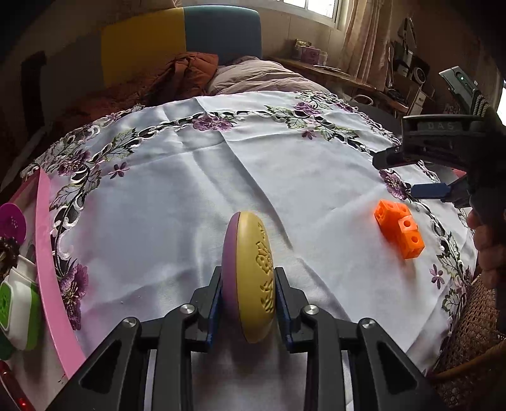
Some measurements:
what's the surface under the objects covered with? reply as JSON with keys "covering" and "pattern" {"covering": "cloth", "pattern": "floral border"}
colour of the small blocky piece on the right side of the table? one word Orange
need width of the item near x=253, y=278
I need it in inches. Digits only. 1.1
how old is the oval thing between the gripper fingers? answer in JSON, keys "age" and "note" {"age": null, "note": "can't tell its age from a photo"}
